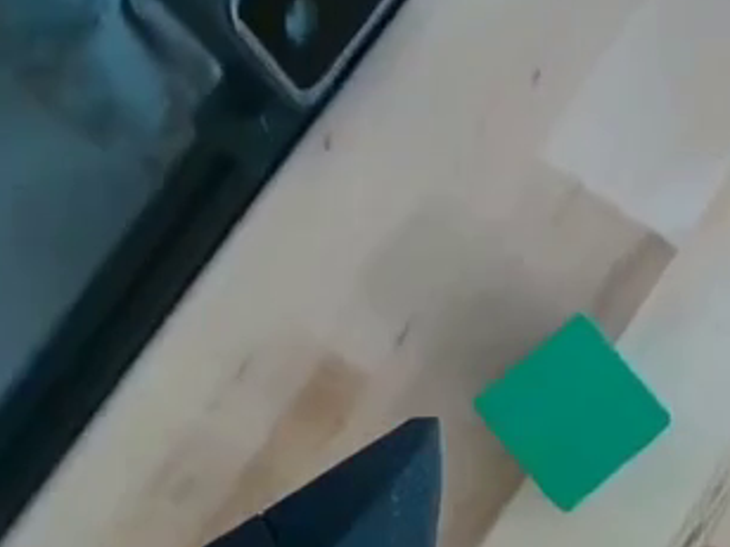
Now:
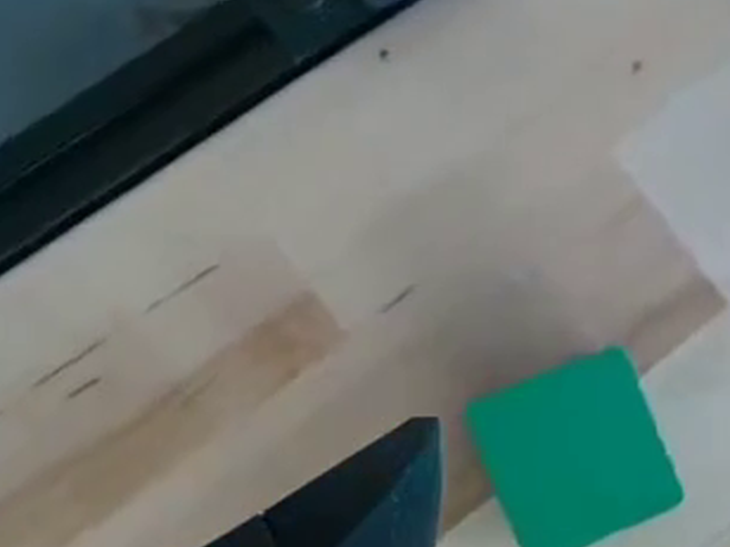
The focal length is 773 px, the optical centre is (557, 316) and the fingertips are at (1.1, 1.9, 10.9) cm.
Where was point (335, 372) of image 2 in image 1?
[372, 409]
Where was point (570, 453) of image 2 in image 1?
[564, 413]
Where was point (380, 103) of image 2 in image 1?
[337, 180]
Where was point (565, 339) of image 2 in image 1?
[543, 322]
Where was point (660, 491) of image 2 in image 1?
[648, 422]
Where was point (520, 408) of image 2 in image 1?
[513, 389]
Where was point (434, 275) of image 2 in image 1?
[424, 302]
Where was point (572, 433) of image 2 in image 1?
[561, 396]
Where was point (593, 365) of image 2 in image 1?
[565, 337]
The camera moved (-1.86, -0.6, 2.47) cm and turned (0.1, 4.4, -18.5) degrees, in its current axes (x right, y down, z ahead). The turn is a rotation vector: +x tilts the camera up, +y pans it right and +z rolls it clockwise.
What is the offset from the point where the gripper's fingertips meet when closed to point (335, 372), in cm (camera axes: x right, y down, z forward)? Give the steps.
In image 1: (372, 409)
Lens distortion: small
Without the rotation = (372, 409) rotated by (-0.1, -4.4, 18.5) degrees = (288, 338)
Shift in x = 288 - 335 = -47 px
Pixels from centre = 288 - 557 = -269 px
Depth = (focal length * move right - pixels from centre * move ahead) / shift = (773 * (-1.86) - (-269) * 2.47) / (-47) = (-1437.78 - (-664.43)) / (-47) = -773.35 / (-47) = 16.5 cm
Right of the camera = (x - centre x) * depth / focal length = (335 - 557) * 16.5 / 773 = -4.7 cm
Down from the camera = (y - centre y) * depth / focal length = (372 - 316) * 16.5 / 773 = 1.2 cm
Offset = (right, down, depth) - fingertips = (-4.7, 1.2, 16.5) - (1.1, 1.9, 10.9) = (-5.8, -0.7, 5.6) cm
Would the fingertips close on that exact spot? no
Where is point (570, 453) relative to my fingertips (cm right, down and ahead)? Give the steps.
In image 1: (564, 413)
Lens distortion: small
Without the rotation = (564, 413) rotated by (-0.1, -4.4, 18.5) degrees = (474, 402)
Shift in x = 474 - 570 = -96 px
Pixels from centre = 474 - 557 = -83 px
Depth = (focal length * move right - pixels from centre * move ahead) / shift = (773 * (-1.86) - (-83) * 2.47) / (-96) = (-1437.78 - (-205.01)) / (-96) = -1232.77 / (-96) = 12.8 cm
Right of the camera = (x - centre x) * depth / focal length = (570 - 557) * 12.8 / 773 = 0.2 cm
Down from the camera = (y - centre y) * depth / focal length = (453 - 316) * 12.8 / 773 = 2.3 cm
Offset = (right, down, depth) - fingertips = (0.2, 2.3, 12.8) - (1.1, 1.9, 10.9) = (-0.9, 0.4, 1.9) cm
Would the fingertips close on that exact spot? no
